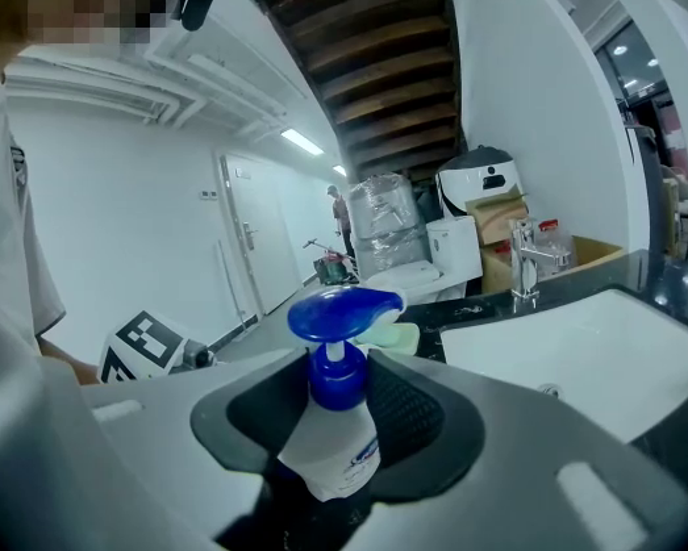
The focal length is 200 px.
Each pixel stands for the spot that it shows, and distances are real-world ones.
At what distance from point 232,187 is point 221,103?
928mm

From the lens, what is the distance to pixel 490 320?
0.34 metres

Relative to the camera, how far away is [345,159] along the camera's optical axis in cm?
198.5

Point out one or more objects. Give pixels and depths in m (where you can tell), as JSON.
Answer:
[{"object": "faucet", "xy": [525, 266], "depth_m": 0.328}, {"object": "soap dispenser", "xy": [337, 447]}]

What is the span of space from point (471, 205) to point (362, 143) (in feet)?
4.63

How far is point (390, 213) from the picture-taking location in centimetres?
130.7

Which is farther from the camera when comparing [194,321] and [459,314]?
[194,321]

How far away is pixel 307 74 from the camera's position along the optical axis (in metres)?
1.07

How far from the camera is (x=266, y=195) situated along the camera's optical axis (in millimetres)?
2511

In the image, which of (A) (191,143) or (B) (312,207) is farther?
(B) (312,207)

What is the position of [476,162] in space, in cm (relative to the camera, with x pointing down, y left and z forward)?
(-68.8, -83.6, 98.3)

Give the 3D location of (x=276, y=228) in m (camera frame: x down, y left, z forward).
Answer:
(-0.655, 0.946, 2.659)

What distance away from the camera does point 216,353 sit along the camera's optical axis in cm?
162.8

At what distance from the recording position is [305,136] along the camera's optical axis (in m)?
2.39

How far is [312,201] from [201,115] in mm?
2434

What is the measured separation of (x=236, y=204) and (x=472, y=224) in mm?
2271

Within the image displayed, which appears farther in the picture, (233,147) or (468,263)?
(233,147)

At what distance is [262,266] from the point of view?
2320mm
